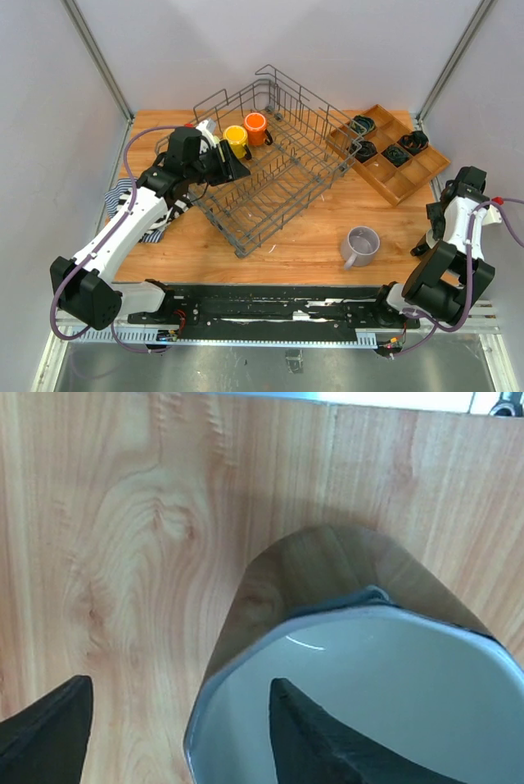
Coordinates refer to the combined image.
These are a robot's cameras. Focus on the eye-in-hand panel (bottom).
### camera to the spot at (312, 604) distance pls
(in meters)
About 0.113 meters.

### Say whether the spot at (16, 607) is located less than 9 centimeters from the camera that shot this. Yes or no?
no

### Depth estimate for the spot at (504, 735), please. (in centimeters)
That's 12.0 centimeters.

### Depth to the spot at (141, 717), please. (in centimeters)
Its depth is about 25.1 centimeters.

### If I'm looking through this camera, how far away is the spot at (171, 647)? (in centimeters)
The camera is 23.7 centimeters from the spot at (171, 647).

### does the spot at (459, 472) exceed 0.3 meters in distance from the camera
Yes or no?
no

